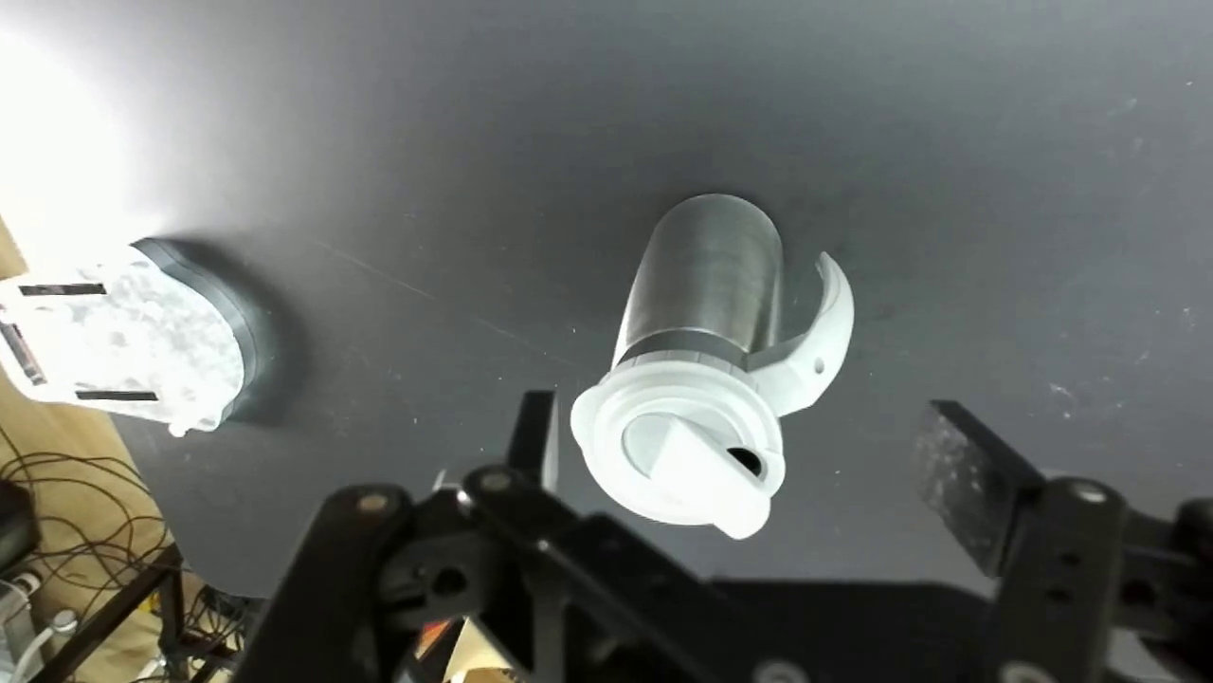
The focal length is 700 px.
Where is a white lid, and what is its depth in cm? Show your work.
Pixel: (676, 409)
Edges: (572, 412), (783, 460)
Span in pixels = √((783 - 572)² + (460 - 412)²) = 216 px
Physical span ≈ 9.5 cm
Distance from the camera = focal length · physical span / span in pixels = 700 · 9.5 / 216 = 30.8 cm
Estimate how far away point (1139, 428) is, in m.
0.51
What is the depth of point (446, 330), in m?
0.58
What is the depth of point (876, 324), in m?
0.51
